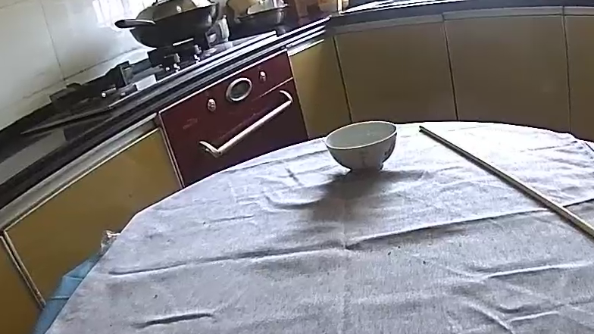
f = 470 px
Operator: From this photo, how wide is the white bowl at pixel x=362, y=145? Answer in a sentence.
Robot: I'd put it at 10.5 centimetres.
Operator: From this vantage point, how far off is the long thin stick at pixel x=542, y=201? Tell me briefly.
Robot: Maybe 54.1 centimetres.
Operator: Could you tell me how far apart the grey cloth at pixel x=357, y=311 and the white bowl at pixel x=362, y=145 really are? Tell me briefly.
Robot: 36.7 centimetres
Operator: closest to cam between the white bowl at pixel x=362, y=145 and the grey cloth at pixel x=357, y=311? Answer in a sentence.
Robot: The grey cloth is closest.
